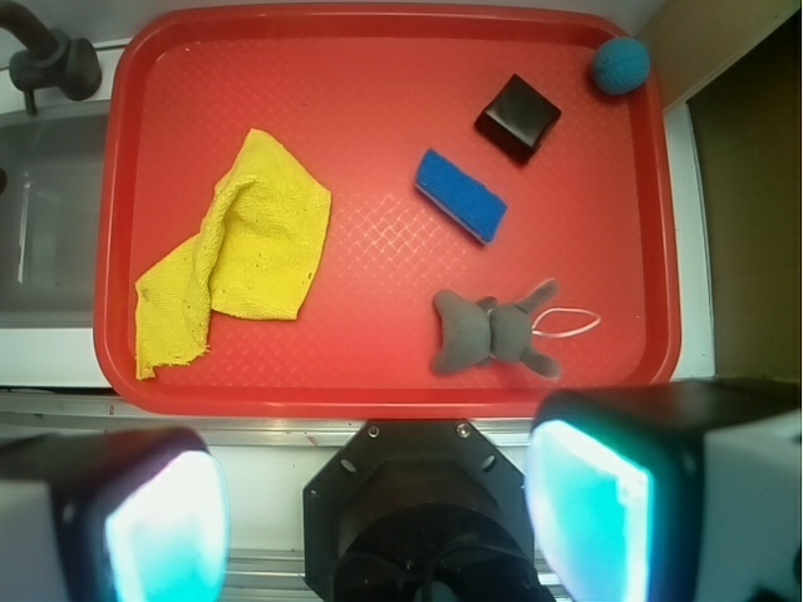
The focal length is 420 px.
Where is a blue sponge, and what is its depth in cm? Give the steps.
Position in the image: (461, 193)
Endpoints: (420, 164), (498, 226)
Size in the image = sqrt((498 - 420)^2 + (226 - 164)^2) = 100 px
True size: about 6.9 cm
Distance = focal length * true size / size in the image = 420 * 6.9 / 100 = 29.0 cm
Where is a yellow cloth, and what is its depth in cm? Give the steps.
Position in the image: (240, 251)
Endpoints: (166, 365), (310, 174)
Size in the image = sqrt((310 - 166)^2 + (365 - 174)^2) = 239 px
True size: about 17.0 cm
Distance = focal length * true size / size in the image = 420 * 17.0 / 239 = 29.9 cm
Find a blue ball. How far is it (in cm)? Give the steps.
Position in the image: (621, 65)
Endpoints: (592, 66), (649, 66)
Size in the image = 649 - 592 = 57 px
True size: about 4.0 cm
Distance = focal length * true size / size in the image = 420 * 4.0 / 57 = 29.5 cm
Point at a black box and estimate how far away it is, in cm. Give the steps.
Position in the image: (517, 119)
Endpoints: (497, 145), (539, 93)
Size in the image = sqrt((539 - 497)^2 + (145 - 93)^2) = 67 px
True size: about 4.6 cm
Distance = focal length * true size / size in the image = 420 * 4.6 / 67 = 28.8 cm
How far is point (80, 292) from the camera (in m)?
0.297
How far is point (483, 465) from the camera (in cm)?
26.6
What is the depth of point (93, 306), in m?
0.279
